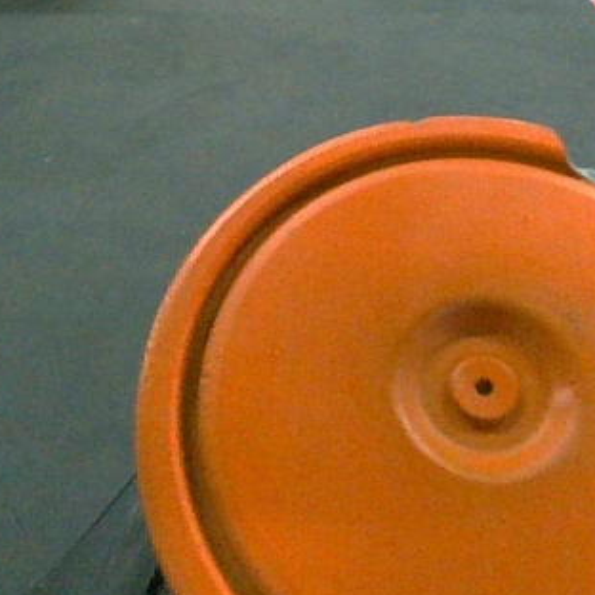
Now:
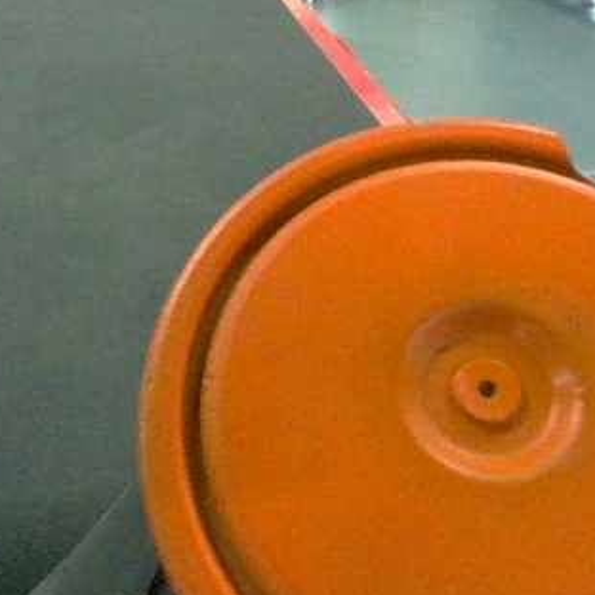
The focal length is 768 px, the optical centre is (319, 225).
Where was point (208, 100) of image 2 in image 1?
hidden
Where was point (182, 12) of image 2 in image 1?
[515, 47]
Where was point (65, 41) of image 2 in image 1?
[397, 70]
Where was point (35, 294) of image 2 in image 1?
hidden
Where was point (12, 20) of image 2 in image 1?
[339, 38]
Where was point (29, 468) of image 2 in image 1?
out of view
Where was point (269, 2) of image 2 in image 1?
out of view
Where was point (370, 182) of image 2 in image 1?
moved
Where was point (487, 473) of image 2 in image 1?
moved
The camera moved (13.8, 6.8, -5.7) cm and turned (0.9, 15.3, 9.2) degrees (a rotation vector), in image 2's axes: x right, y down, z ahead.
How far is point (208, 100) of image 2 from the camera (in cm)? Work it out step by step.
Same point in image 1: hidden, so can't triangulate
Estimated depth ≈ 78.6 cm
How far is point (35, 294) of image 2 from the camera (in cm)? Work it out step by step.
Same point in image 1: hidden, so can't triangulate
Estimated depth ≈ 48.7 cm
